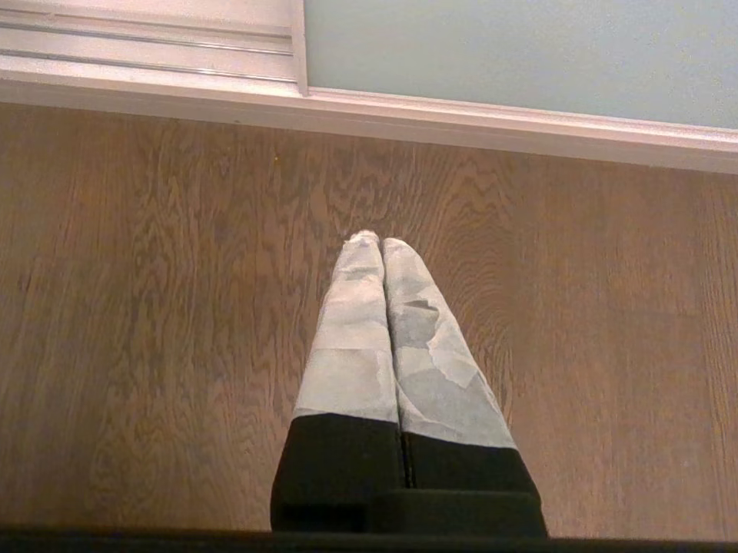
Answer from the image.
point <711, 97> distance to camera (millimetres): 614
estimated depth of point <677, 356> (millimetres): 707
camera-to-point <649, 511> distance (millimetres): 659
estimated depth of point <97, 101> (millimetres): 666
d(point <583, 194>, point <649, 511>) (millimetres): 431
